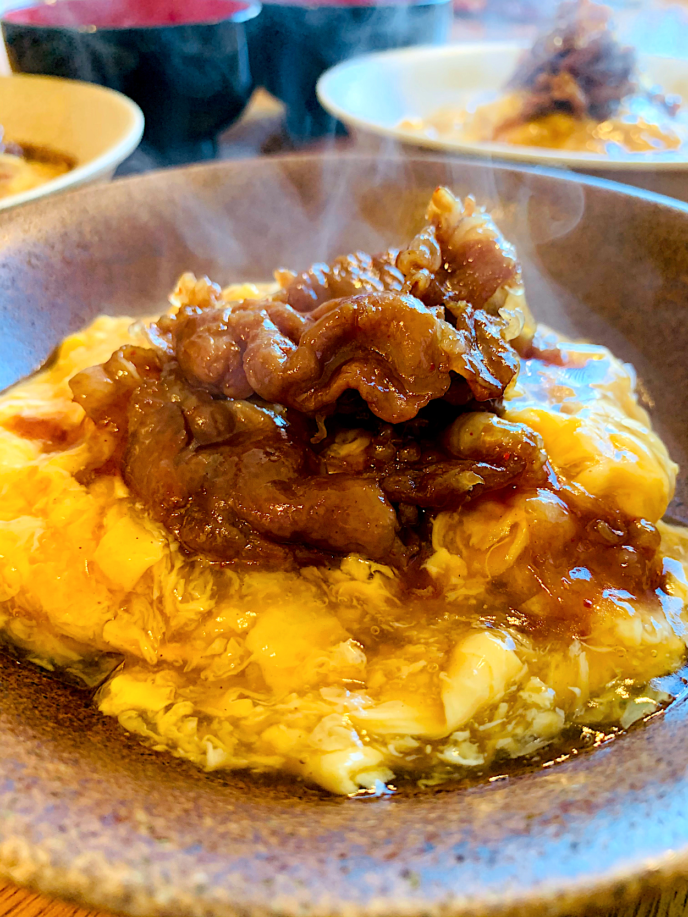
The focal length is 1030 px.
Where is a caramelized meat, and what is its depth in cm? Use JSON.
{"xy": [331, 403], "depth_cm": 20.7}
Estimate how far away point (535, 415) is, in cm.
22.8
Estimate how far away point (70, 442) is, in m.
0.235
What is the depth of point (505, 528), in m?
0.211
